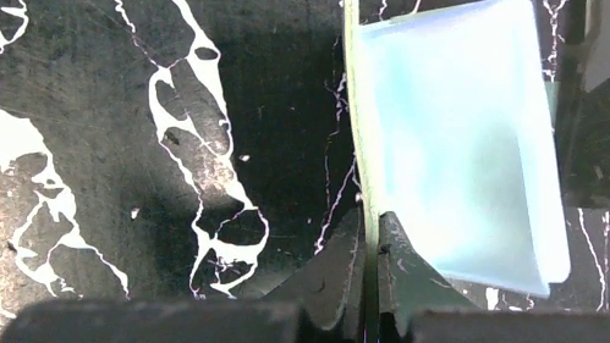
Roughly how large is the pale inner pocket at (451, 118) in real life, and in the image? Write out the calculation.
Physical size ≈ 9.2 cm
Opposite edges: (437, 9), (472, 282)
Apparent size = √((472 - 437)² + (282 - 9)²) = 275 px
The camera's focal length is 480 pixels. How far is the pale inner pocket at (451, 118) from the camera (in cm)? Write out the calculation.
Distance = focal length · physical size / apparent size = 480 · 9.2 / 275 = 16.1 cm
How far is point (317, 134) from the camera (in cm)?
18.0
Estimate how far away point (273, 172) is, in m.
0.173
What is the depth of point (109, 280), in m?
0.148
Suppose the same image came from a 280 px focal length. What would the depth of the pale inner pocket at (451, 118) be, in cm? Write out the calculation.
Distance = focal length · physical size / apparent size = 280 · 9.2 / 275 = 9.4 cm
